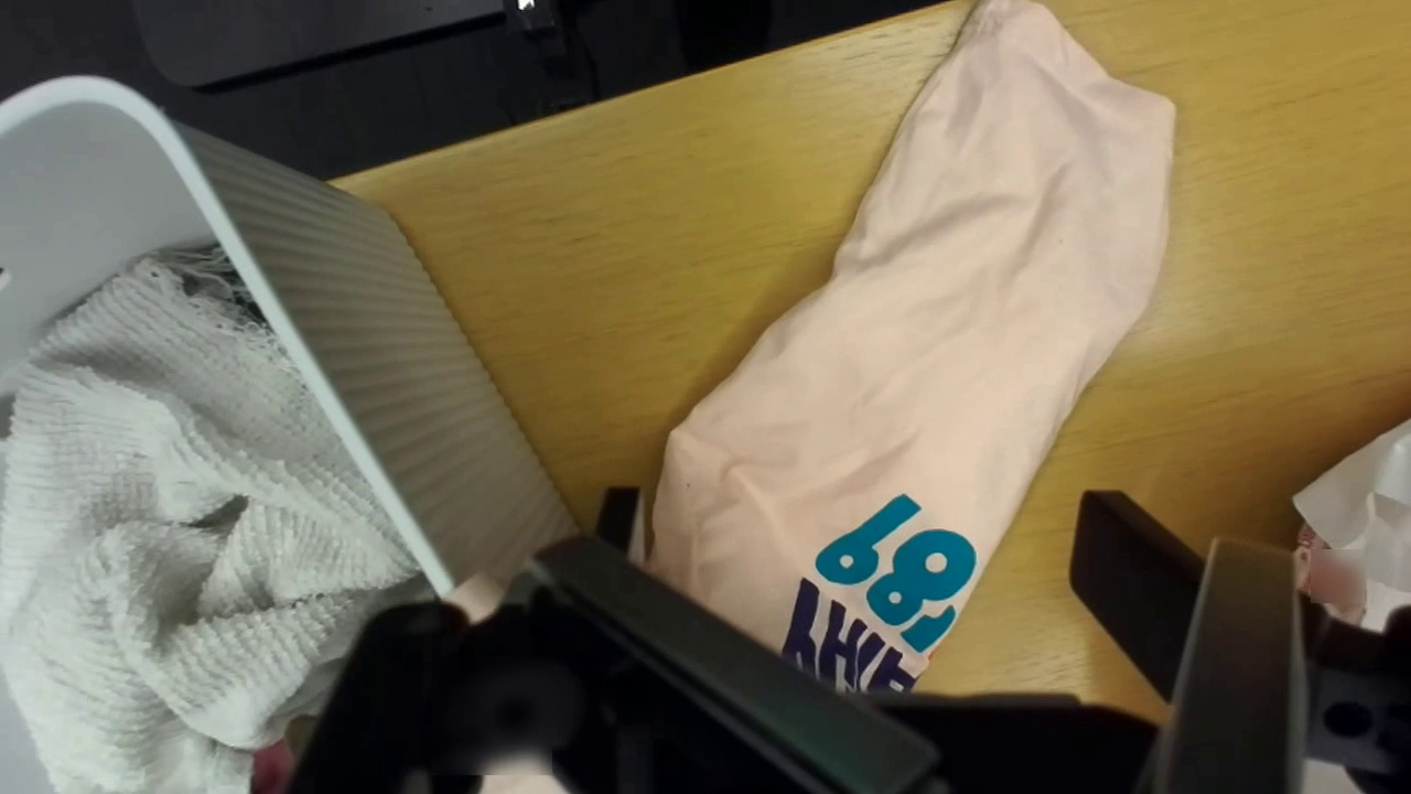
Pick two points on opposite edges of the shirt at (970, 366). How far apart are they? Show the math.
Physical span ≈ 11.3 cm
Endpoints: (829, 278), (1062, 423)
Span in pixels = √((1062 − 829)² + (423 − 278)²) = 274 px
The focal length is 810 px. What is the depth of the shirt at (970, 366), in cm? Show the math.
Depth = focal length × physical span / span in pixels = 810 × 11.3 / 274 = 33.4 cm
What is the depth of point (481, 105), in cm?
38.8
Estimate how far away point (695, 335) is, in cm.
35.8
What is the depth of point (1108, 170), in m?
0.321
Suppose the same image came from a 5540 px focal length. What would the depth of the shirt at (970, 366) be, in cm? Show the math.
Depth = focal length × physical span / span in pixels = 5540 × 11.3 / 274 = 228.5 cm
